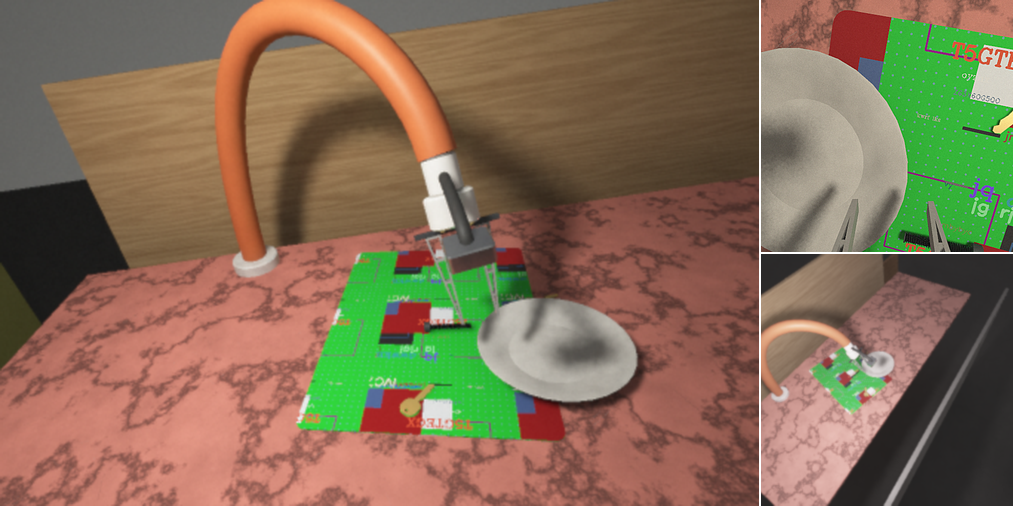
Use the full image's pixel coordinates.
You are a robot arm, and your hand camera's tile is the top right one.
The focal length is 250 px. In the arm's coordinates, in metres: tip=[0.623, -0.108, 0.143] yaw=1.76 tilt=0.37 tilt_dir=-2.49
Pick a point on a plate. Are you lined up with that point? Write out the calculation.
Plate: pixel (803, 151)
Where the gripper would land: (904, 173)
Offset right in the picture ≈ -0.097 m
Offset up in the picture ≈ 0.006 m
Picture right, in the arm's axes = (cos(yaw), sin(yaw)) = (cos(1.76), sin(1.76)) = (-0.188, 0.982)
Picture up, in the arm's axes = (-sin(yaw), cos(yaw)) = (-0.982, -0.188)
Move = offset right · picture right + offset up · picture up = -0.097 · (-0.188, 0.982) + 0.006 · (-0.982, -0.188) = (0.012, -0.096) m
New position = tip + move = (0.623, -0.108) + (0.012, -0.096) = (0.635, -0.204) m
Length of the move = √(0.012² + (-0.096)²) = 0.097 m
Lined up (within 0.02 m)? 0.097 ≥ 0.02, so no
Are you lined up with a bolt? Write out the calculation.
Bolt: pixel (952, 245)
Where the gripper would land: (904, 173)
Offset right in the picture ≈ 0.041 m
Offset up in the picture ≈ -0.066 m
Picture right, in the arm's axes = (cos(yaw), sin(yaw)) = (cos(1.76), sin(1.76)) = (-0.188, 0.982)
Picture up, in the arm's axes = (-sin(yaw), cos(yaw)) = (-0.982, -0.188)
Move = offset right · picture right + offset up · picture up = 0.041 · (-0.188, 0.982) + (-0.066) · (-0.982, -0.188) = (0.057, 0.053) m
New position = tip + move = (0.623, -0.108) + (0.057, 0.053) = (0.680, -0.055) m
Length of the move = √(0.057² + 0.053²) = 0.078 m
Lined up (within 0.02 m)? 0.078 ≥ 0.02, so no
